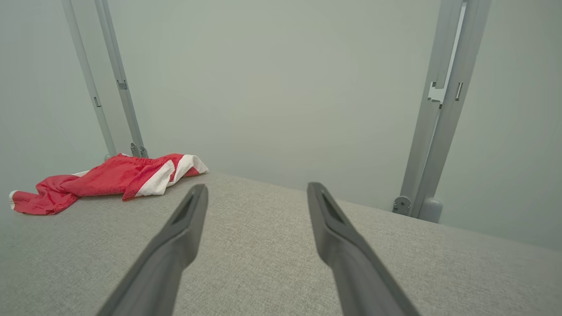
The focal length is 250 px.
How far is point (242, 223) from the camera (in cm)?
32.9
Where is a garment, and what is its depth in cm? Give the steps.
Position in the image: (111, 179)
Opposite edges: (9, 197), (203, 163)
Size in pixels = sqrt((203 - 9)^2 + (197 - 163)^2) = 197 px
Physical size ≈ 35.8 cm
Depth = focal length * physical size / size in pixels = 250 * 35.8 / 197 = 45.4 cm
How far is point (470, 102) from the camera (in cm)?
47.0
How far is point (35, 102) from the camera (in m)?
0.736
